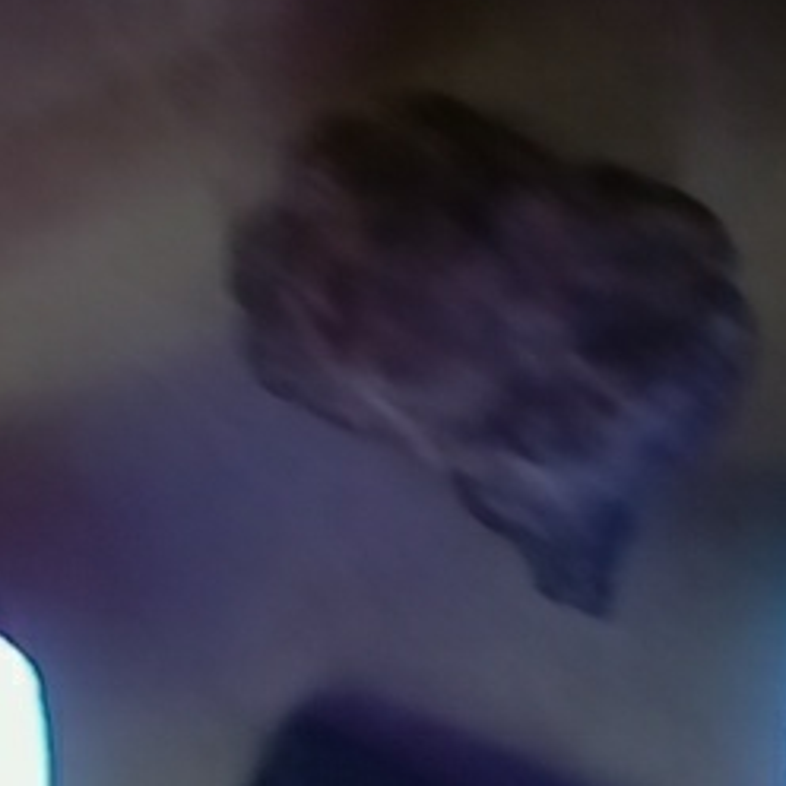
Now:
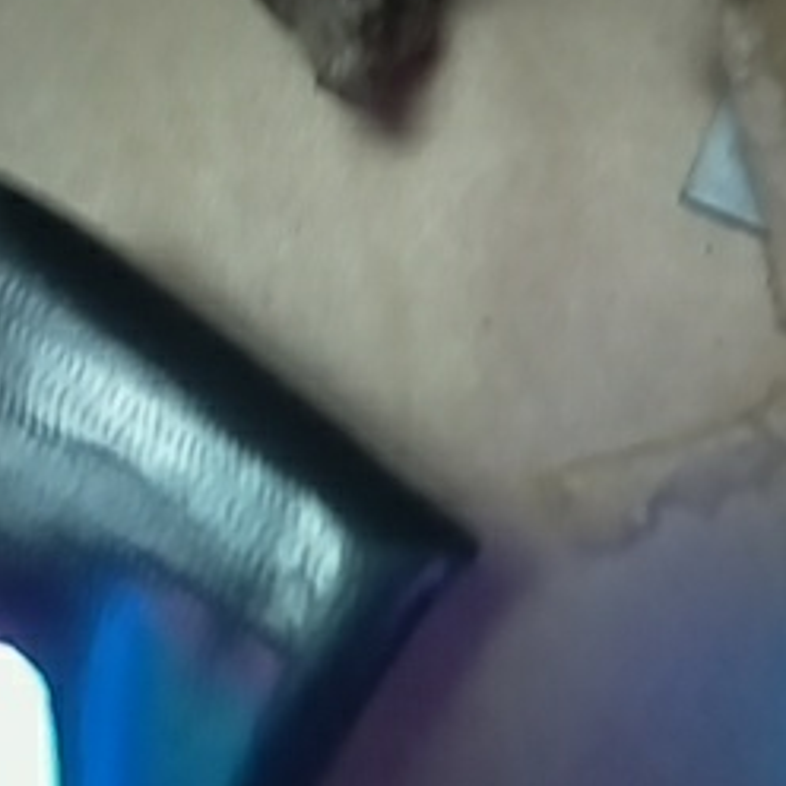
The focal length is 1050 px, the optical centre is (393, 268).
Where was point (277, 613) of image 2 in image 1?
out of view
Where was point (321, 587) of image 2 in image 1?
out of view
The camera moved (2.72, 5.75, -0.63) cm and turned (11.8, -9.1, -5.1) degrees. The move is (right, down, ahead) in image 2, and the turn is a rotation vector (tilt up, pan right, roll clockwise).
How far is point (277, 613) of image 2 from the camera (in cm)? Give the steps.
In image 1: out of view, so can't triangulate
Depth by eye ≈ 6.3 cm
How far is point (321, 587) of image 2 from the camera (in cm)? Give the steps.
In image 1: out of view, so can't triangulate
Depth by eye ≈ 6.3 cm
